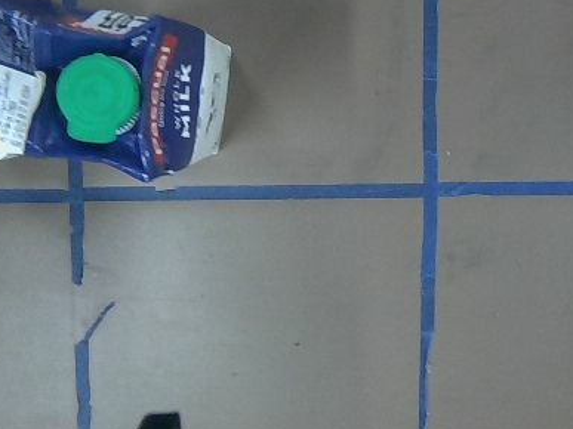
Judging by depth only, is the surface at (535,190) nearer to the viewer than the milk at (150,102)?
no

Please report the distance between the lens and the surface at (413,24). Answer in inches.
17.8 inches

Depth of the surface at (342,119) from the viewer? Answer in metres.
0.466 metres

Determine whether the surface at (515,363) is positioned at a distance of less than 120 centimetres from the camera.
yes

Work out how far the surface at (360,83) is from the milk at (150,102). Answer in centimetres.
18.7 centimetres

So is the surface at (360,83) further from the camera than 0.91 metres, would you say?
no

